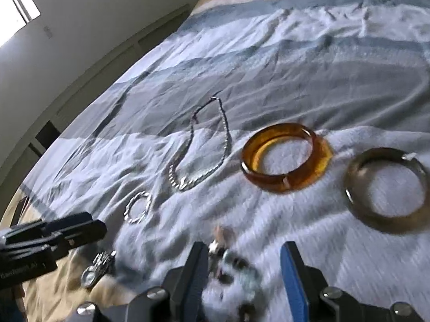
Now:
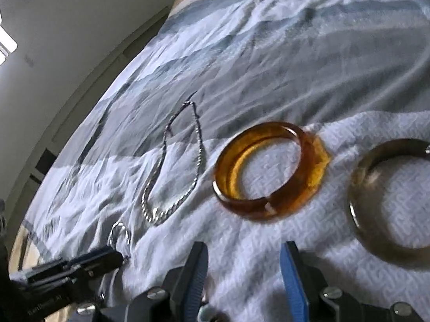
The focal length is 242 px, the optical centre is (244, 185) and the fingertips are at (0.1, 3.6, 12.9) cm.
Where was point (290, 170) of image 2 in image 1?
[301, 160]
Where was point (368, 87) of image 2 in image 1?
[367, 108]
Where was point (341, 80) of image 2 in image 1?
[347, 101]
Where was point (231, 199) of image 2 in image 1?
[255, 173]
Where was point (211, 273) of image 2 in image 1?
[233, 229]
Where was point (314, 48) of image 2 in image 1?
[329, 72]
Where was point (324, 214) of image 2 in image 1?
[325, 191]
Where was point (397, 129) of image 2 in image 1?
[384, 141]
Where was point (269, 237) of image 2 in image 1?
[284, 202]
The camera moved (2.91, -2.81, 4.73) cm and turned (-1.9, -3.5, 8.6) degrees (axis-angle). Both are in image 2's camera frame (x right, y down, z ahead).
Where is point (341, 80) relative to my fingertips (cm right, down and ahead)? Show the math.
Match in image 1: (347, 101)
Lens distortion: too large to triangulate
Depth ≈ 17.6 cm
Right of the camera ≈ 8.1 cm
Down from the camera ≈ -8.7 cm
From the fingertips = (right, down, depth) − fingertips = (8.1, -8.7, 17.6) − (0.1, 3.6, 12.9) = (8.0, -12.3, 4.7) cm
If I closed now, would that point be between the fingertips? no
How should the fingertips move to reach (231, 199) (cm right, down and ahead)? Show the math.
Match in image 1: (255, 173)
Lens distortion: small
Without the rotation = (255, 173) rotated by (1.9, 3.5, -8.6) degrees = (267, 162)
Shift in y = 162 − 199 = -37 px
Pixels from centre = 162 − 185 = -23 px
Depth = (focal length × move down − pixels from centre × move ahead) ÷ shift = (242 × (-2.81) − (-23) × 4.73) ÷ (-37) = (-680.02 − (-108.79)) ÷ (-37) = -571.23 ÷ (-37) = 15.4 cm
Right of the camera = (x − centre x) × depth ÷ focal length = (231 − 244) × 15.4 ÷ 242 = -0.8 cm
Down from the camera = (y − centre y) × depth ÷ focal length = (199 − 185) × 15.4 ÷ 242 = 0.9 cm
From the fingertips = (right, down, depth) − fingertips = (-0.8, 0.9, 15.4) − (0.1, 3.6, 12.9) = (-0.9, -2.7, 2.5) cm
If I closed now, would that point be between the fingertips? no
